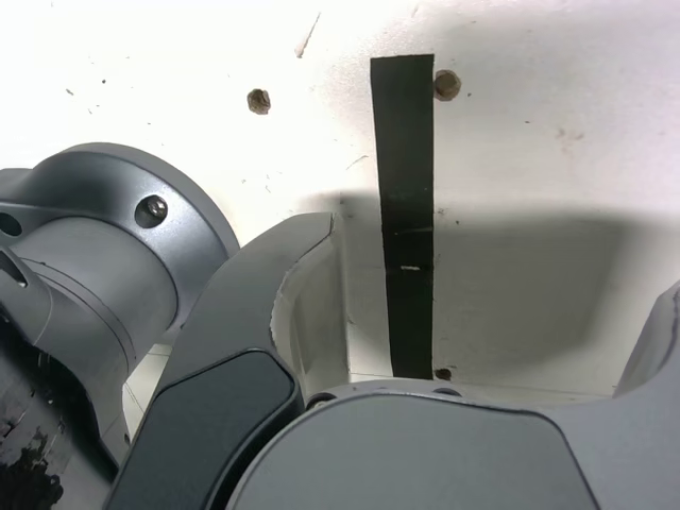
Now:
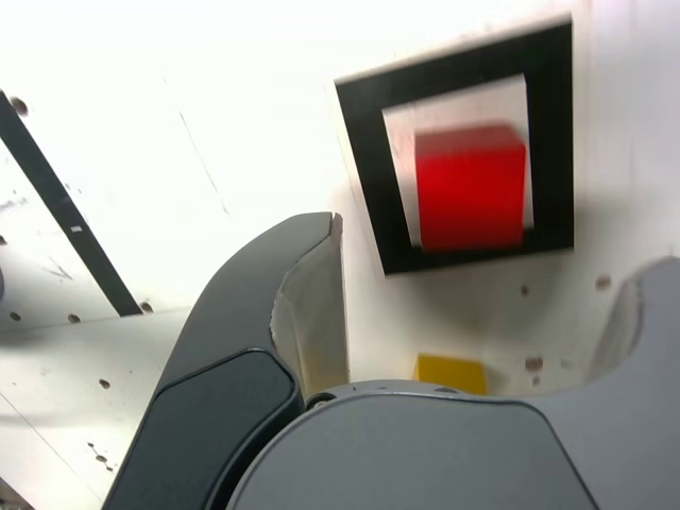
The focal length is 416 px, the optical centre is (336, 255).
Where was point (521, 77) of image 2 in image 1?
out of view
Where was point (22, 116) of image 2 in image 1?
[440, 101]
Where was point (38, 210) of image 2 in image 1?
[363, 234]
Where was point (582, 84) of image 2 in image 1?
out of view
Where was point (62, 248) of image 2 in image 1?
[365, 285]
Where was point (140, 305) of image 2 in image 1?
[436, 370]
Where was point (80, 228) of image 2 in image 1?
[416, 269]
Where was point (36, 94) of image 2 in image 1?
[495, 73]
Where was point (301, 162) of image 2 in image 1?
out of view
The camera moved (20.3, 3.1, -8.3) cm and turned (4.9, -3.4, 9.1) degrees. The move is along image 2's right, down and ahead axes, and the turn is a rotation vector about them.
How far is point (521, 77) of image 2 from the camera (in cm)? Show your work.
Same point in image 1: out of view, so can't triangulate
Depth by eye ≈ 17.3 cm
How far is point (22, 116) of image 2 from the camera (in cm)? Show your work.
Same point in image 1: (440, 101)
Lens distortion: small
With the camera's turn undone = (440, 101) rotated by (-4.9, 3.4, -9.1) degrees = (440, 122)
Parallax in x = 440 − 22 = 418 px
Pixels from centre = 440 − 336 = 104 px
Depth = (focal length × move right − pixels from centre × move ahead) / parallax = (416 × 20.3 − 104 × (-8.3)) / 418 = (8444.8 − (-863.2)) / 418 = 9308 / 418 = 22.3 cm
